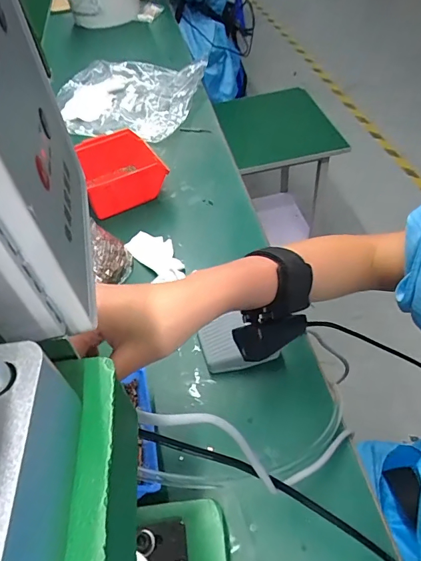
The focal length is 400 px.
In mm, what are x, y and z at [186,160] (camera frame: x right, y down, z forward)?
(-42, -207, 688)

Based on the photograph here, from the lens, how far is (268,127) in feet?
4.030

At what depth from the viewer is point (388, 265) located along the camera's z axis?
362 mm

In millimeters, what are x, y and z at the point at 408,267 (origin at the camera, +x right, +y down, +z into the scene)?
(152, -10, 307)

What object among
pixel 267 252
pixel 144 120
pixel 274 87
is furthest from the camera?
pixel 274 87

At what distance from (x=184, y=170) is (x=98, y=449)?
612 mm

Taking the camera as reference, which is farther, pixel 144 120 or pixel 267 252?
pixel 144 120

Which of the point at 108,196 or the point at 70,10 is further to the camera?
the point at 70,10

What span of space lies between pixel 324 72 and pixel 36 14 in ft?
5.030

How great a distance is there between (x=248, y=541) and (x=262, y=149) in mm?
1184

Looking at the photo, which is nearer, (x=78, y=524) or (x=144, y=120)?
(x=78, y=524)

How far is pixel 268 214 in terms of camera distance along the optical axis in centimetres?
147.4

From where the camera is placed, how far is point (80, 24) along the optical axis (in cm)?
126.6

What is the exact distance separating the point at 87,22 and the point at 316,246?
128.6cm

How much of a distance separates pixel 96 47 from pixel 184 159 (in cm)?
85.8

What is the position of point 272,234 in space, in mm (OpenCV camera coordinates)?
(231, -171, 1497)

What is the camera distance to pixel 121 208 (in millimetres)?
604

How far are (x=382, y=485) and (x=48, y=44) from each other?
1.547m

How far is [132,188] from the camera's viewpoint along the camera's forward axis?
591 millimetres

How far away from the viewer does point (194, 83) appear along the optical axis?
85.9 centimetres

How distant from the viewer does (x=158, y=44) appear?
116.0cm

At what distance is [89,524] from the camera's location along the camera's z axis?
90mm

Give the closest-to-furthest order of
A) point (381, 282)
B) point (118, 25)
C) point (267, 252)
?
point (267, 252)
point (381, 282)
point (118, 25)
